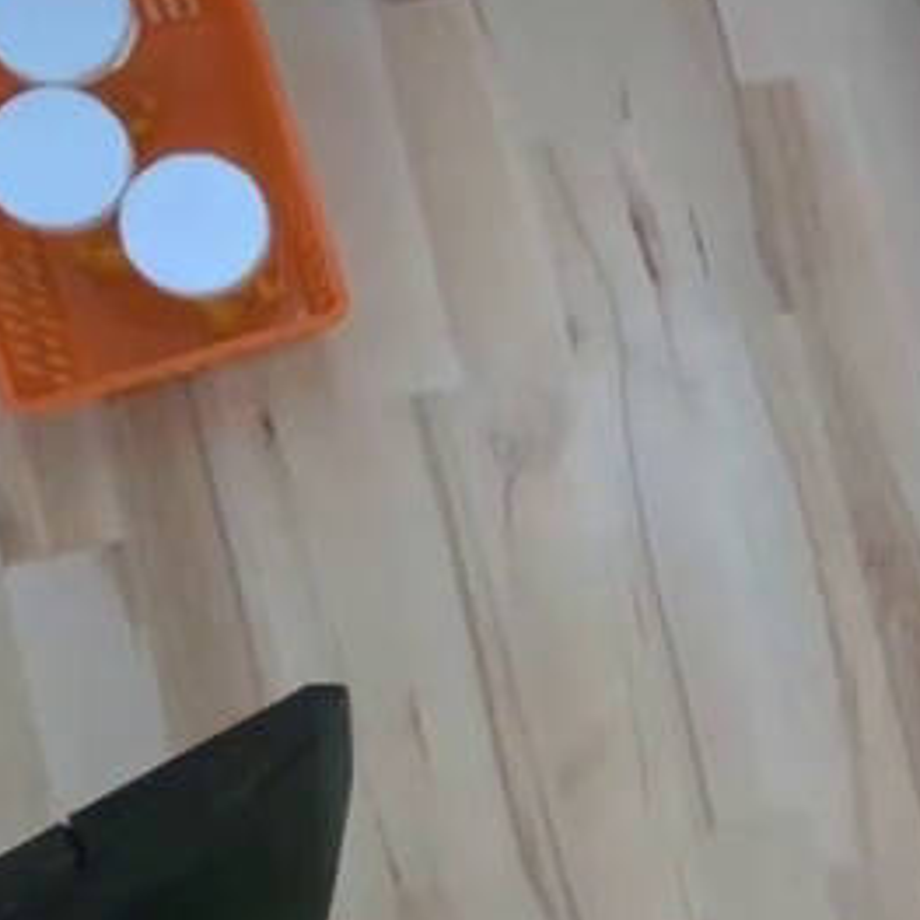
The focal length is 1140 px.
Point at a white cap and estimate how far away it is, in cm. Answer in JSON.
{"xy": [194, 211], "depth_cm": 34.9}
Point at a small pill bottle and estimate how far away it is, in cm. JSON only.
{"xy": [54, 12], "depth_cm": 35.0}
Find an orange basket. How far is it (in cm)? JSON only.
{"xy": [85, 334], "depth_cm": 40.4}
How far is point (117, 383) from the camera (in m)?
0.355
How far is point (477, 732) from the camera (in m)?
0.414
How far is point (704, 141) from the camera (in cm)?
43.8
